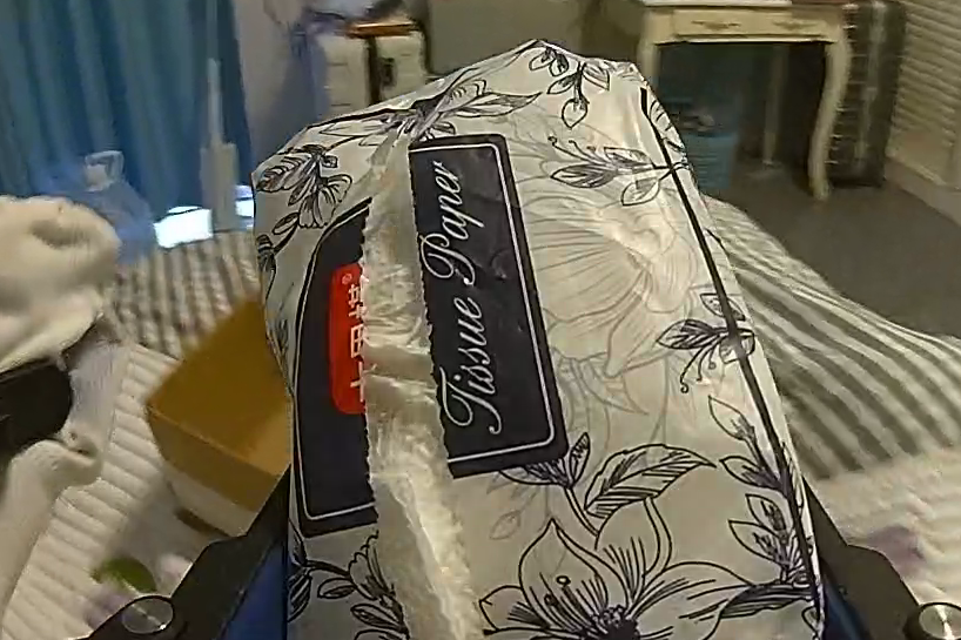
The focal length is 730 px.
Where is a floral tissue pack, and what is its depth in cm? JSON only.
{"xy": [550, 482], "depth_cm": 8.4}
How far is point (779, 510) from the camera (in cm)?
8.2
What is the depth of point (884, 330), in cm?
49.8
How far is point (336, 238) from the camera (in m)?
0.11
